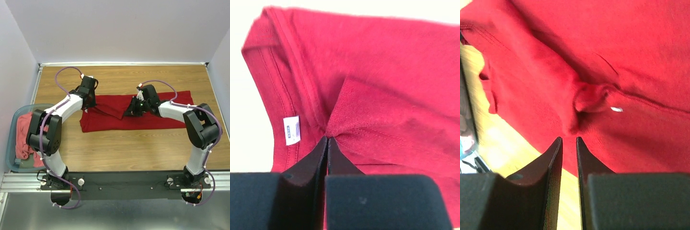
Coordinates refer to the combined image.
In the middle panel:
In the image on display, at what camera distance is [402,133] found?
0.629 ft

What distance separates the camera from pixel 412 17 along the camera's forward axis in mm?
182

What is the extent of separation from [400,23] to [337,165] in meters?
0.15

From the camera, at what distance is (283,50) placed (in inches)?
6.67

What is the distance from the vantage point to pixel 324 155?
10.5cm

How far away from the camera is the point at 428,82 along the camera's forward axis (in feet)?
0.63

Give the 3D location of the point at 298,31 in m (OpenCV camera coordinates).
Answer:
(-0.041, -0.074, 0.163)

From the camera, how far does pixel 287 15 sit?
0.16 meters

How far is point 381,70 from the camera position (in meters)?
0.18

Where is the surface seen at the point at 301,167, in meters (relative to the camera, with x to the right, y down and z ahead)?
(-0.020, 0.024, 0.084)

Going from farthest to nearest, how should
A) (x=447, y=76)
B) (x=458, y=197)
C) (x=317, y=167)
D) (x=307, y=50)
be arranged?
(x=458, y=197), (x=447, y=76), (x=307, y=50), (x=317, y=167)

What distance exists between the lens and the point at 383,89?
18.8 centimetres

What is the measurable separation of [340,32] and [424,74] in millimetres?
92

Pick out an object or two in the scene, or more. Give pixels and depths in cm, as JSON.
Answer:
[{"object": "white label", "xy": [292, 130], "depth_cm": 18.0}]

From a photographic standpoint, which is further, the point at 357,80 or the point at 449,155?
the point at 449,155

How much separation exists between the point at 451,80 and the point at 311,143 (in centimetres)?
15.8

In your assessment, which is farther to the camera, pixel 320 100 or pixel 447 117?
pixel 447 117

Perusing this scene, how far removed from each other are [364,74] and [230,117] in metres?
0.14
